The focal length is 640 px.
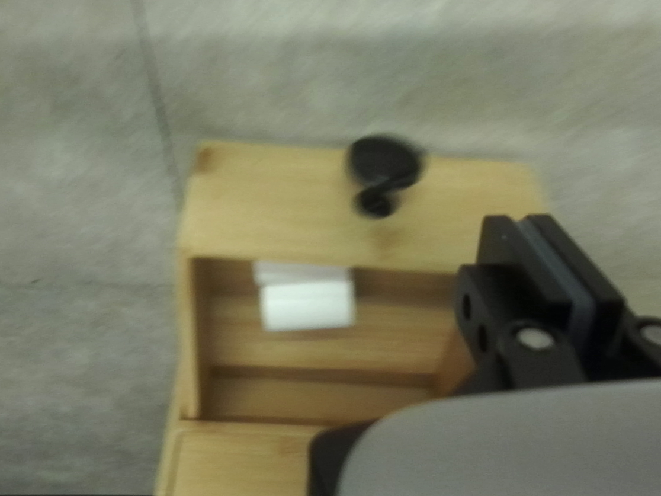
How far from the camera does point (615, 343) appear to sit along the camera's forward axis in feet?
0.405

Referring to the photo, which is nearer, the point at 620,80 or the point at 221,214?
the point at 221,214

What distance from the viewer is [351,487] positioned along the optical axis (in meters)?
0.075

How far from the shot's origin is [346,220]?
25.8 centimetres

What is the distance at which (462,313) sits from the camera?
15.4 cm

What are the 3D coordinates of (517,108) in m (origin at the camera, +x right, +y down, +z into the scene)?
(0.082, -0.062, 0.289)

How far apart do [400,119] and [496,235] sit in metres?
0.154

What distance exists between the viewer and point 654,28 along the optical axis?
0.259 metres

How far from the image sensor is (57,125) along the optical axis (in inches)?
11.41

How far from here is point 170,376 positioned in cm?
46.9

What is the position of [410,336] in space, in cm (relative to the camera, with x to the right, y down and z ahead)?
(4.8, 5.4, 39.0)

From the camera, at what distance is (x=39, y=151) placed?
301mm

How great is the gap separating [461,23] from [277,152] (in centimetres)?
9.2

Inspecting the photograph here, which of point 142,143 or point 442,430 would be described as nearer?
point 442,430

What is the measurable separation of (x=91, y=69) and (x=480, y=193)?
0.176 m

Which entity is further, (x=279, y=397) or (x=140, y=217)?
(x=279, y=397)

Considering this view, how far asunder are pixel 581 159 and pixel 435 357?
151mm

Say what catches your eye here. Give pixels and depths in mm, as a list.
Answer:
- round black knob (384, 164): 250 mm
